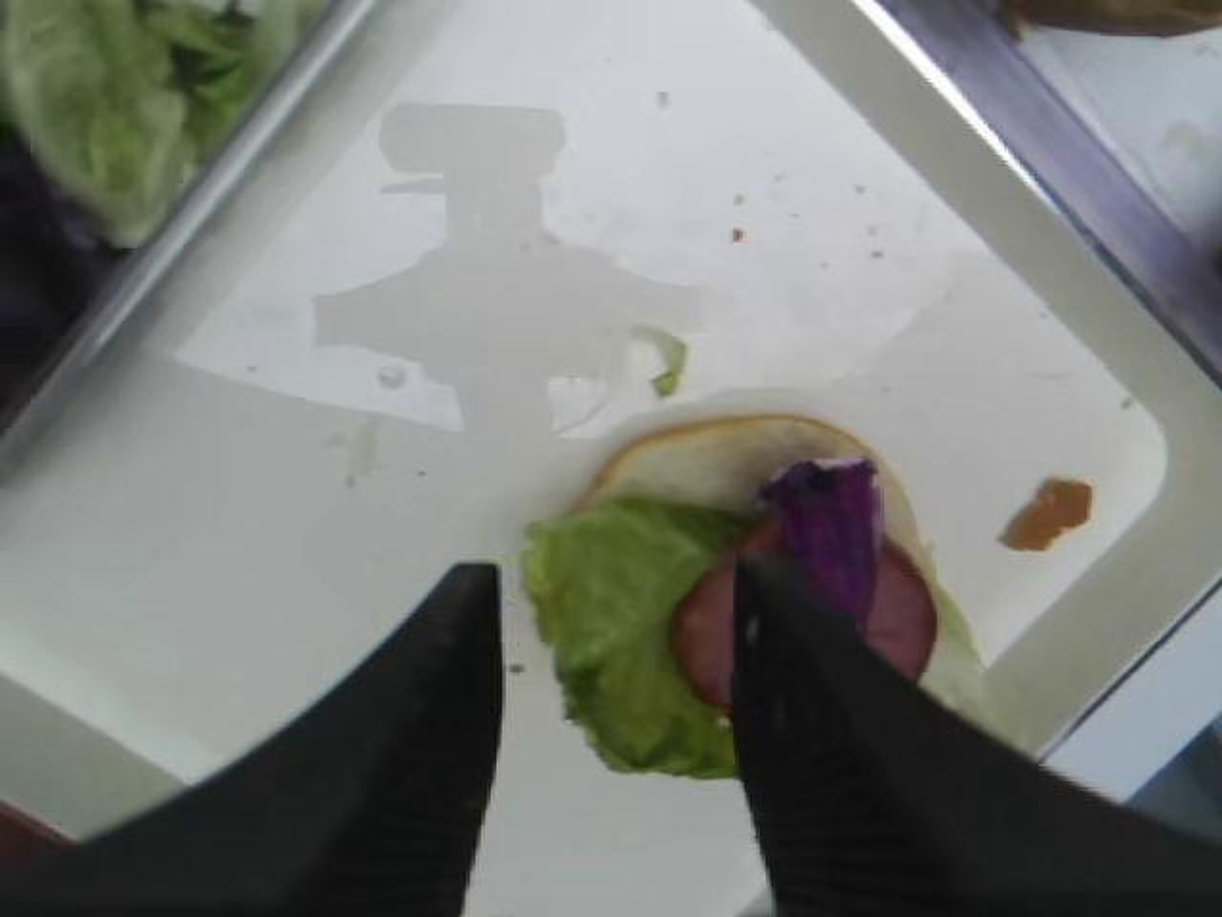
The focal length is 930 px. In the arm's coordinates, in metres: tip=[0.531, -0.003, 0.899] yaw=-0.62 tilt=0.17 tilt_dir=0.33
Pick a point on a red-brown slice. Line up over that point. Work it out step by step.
Red-brown slice: pixel (902, 621)
Spot straight below the gripper: (569, 426)
Error right in the image ≈ 0.075 m
Error up in the image ≈ -0.043 m
Image right, in the arm's axes = (cos(yaw), sin(yaw)) = (cos(-0.62), sin(-0.62)) = (0.814, -0.581)
Image up, in the arm's axes = (-sin(yaw), cos(yaw)) = (0.581, 0.814)
Move = error right × image right + error up × image up = 0.075 × (0.814, -0.581) + (-0.043) × (0.581, 0.814) = (0.036, -0.079) m
Target = tip + move = (0.531, -0.003) + (0.036, -0.079) = (0.567, -0.082) m
Distance to move = √(0.036² + (-0.079)²) = 0.087 m
Lined up before the move (within 0.02 m)? 0.087 ≥ 0.02, so no
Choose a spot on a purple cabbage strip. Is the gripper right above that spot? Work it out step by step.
Purple cabbage strip: pixel (829, 501)
Spot straight below the gripper: (569, 426)
Error right in the image ≈ 0.052 m
Error up in the image ≈ -0.009 m
Image right, in the arm's axes = (cos(yaw), sin(yaw)) = (cos(-0.62), sin(-0.62)) = (0.814, -0.581)
Image up, in the arm's axes = (-sin(yaw), cos(yaw)) = (0.581, 0.814)
Move = error right × image right + error up × image up = 0.052 × (0.814, -0.581) + (-0.009) × (0.581, 0.814) = (0.037, -0.038) m
Target = tip + move = (0.531, -0.003) + (0.037, -0.038) = (0.568, -0.041) m
Distance to move = √(0.037² + (-0.038)²) = 0.053 m
Lined up (within 0.02 m)? 0.053 ≥ 0.02, so no
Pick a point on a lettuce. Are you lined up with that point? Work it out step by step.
Lettuce: pixel (608, 568)
Spot straight below the gripper: (569, 426)
Error right in the image ≈ 0.005 m
Error up in the image ≈ -0.023 m
Image right, in the arm's axes = (cos(yaw), sin(yaw)) = (cos(-0.62), sin(-0.62)) = (0.814, -0.581)
Image up, in the arm's axes = (-sin(yaw), cos(yaw)) = (0.581, 0.814)
Move = error right × image right + error up × image up = 0.005 × (0.814, -0.581) + (-0.023) × (0.581, 0.814) = (-0.009, -0.022) m
Target = tip + move = (0.531, -0.003) + (-0.009, -0.022) = (0.522, -0.025) m
Distance to move = √((-0.009)² + (-0.022)²) = 0.024 m
Lined up (within 0.02 m)? 0.024 ≥ 0.02, so no
